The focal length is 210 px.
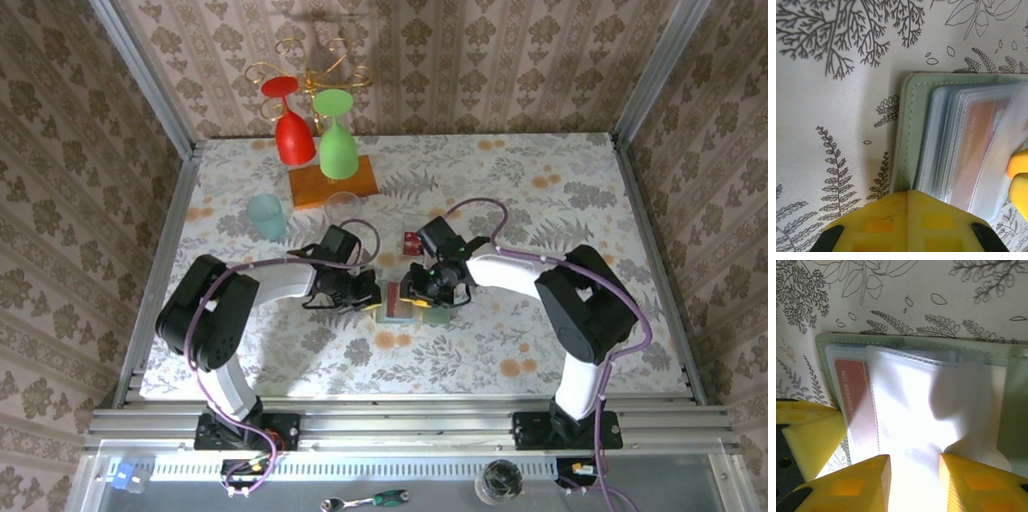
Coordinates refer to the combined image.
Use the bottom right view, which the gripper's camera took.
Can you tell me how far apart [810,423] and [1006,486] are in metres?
0.097

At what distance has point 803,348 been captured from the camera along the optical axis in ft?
0.461

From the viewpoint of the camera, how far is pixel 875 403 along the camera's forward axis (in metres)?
0.103

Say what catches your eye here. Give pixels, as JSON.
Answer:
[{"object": "clear sleeve leaf", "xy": [922, 412]}]

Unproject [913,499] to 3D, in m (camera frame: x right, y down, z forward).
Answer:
(0.006, 0.065, 0.116)

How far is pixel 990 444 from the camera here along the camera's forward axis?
8.2cm

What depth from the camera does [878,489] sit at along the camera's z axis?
0.066 metres

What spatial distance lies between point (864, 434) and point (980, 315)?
90 millimetres

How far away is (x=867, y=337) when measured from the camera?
0.104 metres

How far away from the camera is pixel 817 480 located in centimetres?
7.0

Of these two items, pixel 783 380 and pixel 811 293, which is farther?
pixel 783 380

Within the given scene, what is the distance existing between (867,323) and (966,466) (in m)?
0.077

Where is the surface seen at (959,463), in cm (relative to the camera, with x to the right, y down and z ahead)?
(2.2, 3.0, 7.8)

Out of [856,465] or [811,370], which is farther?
[811,370]

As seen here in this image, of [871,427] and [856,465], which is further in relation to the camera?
[871,427]

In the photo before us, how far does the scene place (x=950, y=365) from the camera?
0.233 ft

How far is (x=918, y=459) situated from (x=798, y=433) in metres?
0.062

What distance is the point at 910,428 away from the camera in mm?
95
